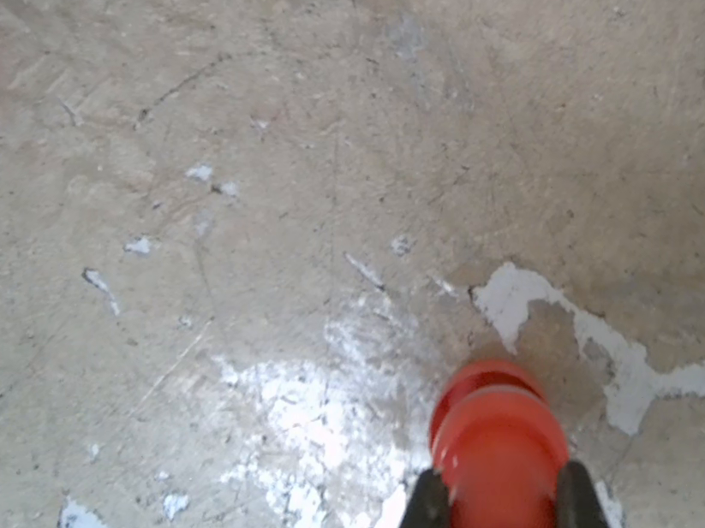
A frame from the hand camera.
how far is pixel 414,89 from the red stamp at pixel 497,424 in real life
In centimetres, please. 6.6
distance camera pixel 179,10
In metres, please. 0.132
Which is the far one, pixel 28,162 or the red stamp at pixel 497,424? pixel 28,162
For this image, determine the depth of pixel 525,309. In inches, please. 4.9
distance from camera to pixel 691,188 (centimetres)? 11.2
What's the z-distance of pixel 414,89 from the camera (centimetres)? 12.3
